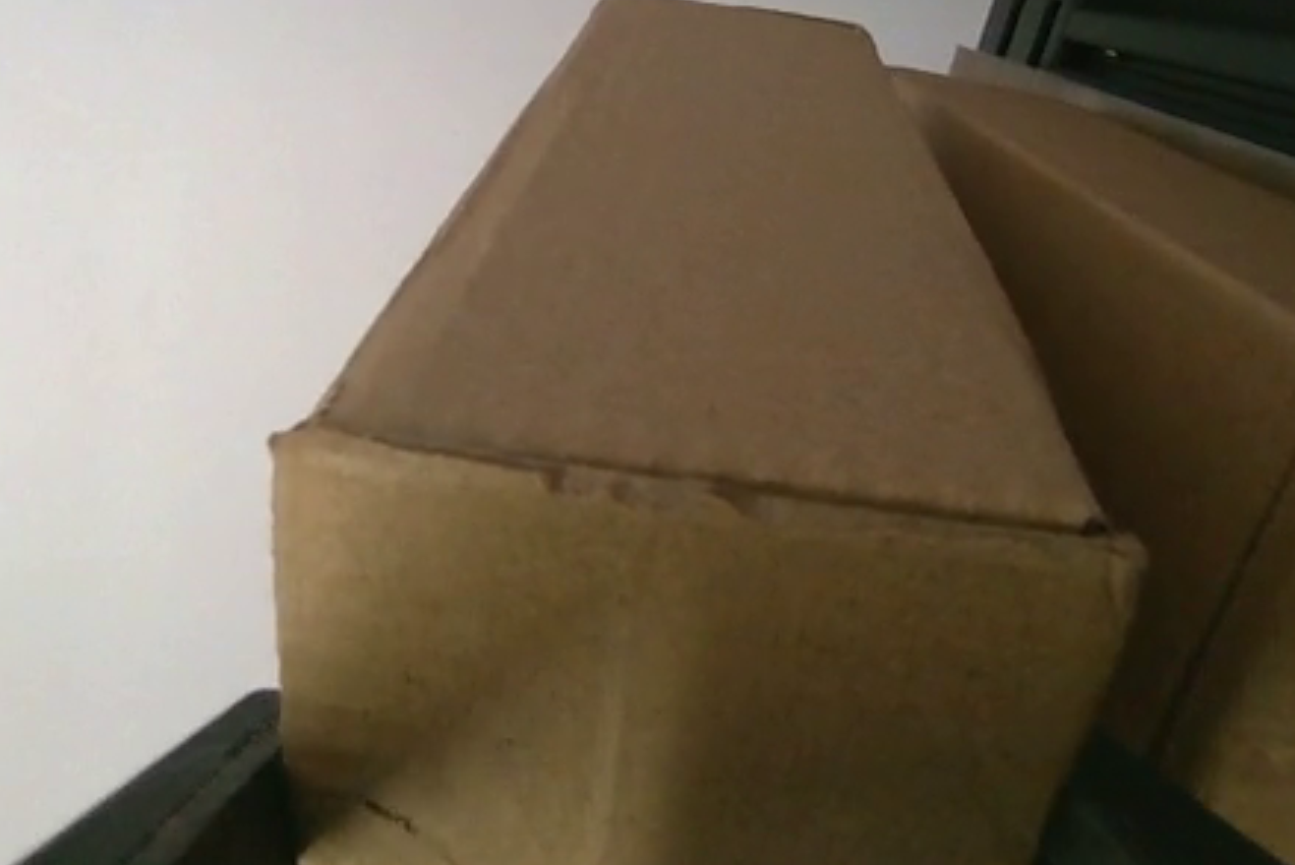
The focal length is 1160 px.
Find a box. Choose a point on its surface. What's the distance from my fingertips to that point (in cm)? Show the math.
Where the fingertips would meet: at (650, 752), depth ≈ 9.5 cm
Box: at (706, 588), depth ≈ 6.6 cm
Forward = object depth - fingertip depth = 6.6 - 9.5 = -2.9 cm
Right of the fingertips ≈ 0.3 cm
Down from the fingertips ≈ -2.0 cm
Total distance = √(forward² + right² + down²) = √((-2.9)² + 0.3² + (-2.0)²) = 3.5 cm
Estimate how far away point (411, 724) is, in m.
0.073
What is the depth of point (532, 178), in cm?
10.7
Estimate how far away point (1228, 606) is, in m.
0.106
